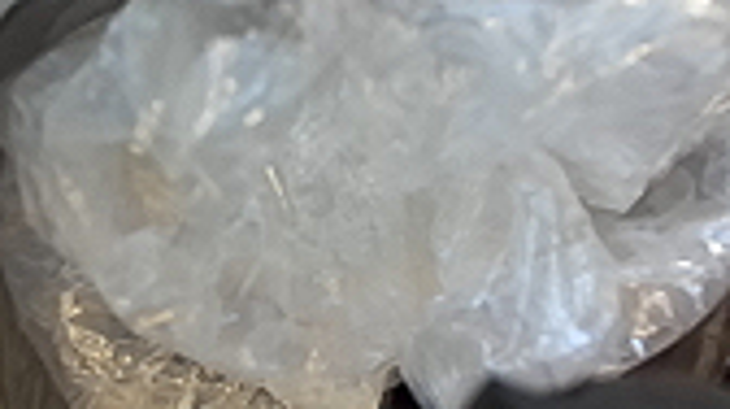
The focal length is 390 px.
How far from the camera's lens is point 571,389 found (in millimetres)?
67

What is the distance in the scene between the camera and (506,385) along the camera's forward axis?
7.6cm

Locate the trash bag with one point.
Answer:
(328,197)
